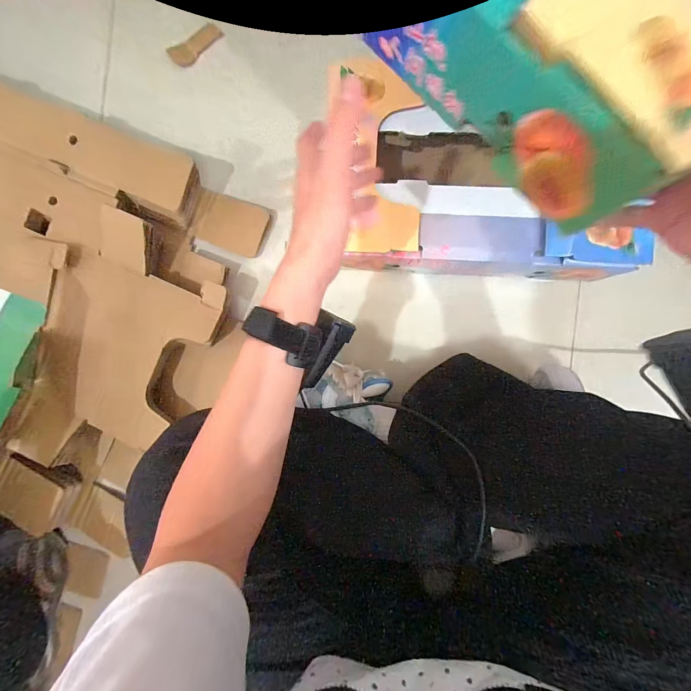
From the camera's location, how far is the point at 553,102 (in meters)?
0.197

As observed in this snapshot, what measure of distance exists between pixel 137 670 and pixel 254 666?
205 millimetres

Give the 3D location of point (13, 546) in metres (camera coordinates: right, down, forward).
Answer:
(-0.475, 0.288, 0.449)

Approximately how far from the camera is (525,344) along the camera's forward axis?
1.553 feet

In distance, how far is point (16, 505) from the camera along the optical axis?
486mm

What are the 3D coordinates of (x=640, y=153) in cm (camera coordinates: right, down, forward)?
(16.6, -10.8, 17.8)

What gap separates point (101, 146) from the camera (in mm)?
497

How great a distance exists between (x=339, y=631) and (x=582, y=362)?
472mm

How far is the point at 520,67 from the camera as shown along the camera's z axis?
19.6 cm

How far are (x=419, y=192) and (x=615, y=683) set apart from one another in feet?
1.835

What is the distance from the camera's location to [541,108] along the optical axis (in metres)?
0.204

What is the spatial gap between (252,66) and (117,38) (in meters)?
0.226

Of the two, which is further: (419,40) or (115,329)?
(115,329)

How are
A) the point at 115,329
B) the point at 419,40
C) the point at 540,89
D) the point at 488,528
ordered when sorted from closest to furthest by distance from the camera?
the point at 540,89 < the point at 419,40 < the point at 488,528 < the point at 115,329

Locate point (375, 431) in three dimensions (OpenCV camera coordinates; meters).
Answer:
(0.040, 0.114, 0.413)

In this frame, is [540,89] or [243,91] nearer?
[540,89]

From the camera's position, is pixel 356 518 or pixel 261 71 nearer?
pixel 356 518

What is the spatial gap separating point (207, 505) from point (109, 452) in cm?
42.5

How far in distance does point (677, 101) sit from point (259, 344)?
0.950 feet

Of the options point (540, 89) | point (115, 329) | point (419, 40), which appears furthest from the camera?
point (115, 329)

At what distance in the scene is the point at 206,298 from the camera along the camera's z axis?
18.21 inches

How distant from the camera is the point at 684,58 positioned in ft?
0.570

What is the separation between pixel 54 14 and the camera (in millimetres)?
475
